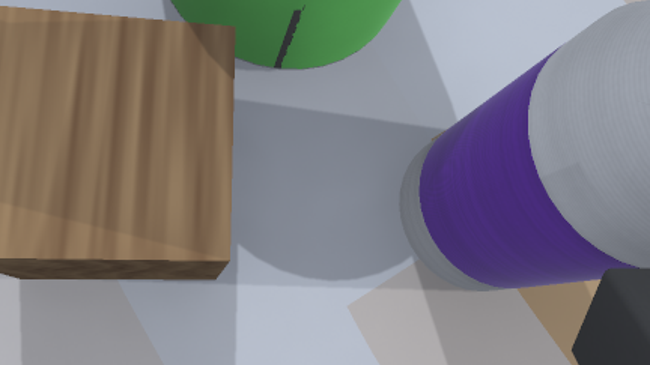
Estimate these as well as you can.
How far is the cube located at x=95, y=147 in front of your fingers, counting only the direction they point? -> Approx. 2.8 centimetres.
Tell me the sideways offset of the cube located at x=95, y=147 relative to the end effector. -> 3.3 centimetres to the left or so.
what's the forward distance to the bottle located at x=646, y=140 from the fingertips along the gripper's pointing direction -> That'd be 0.7 centimetres.
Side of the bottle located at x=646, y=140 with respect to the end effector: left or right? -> Right, I think.
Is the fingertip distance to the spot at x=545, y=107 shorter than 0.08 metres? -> yes
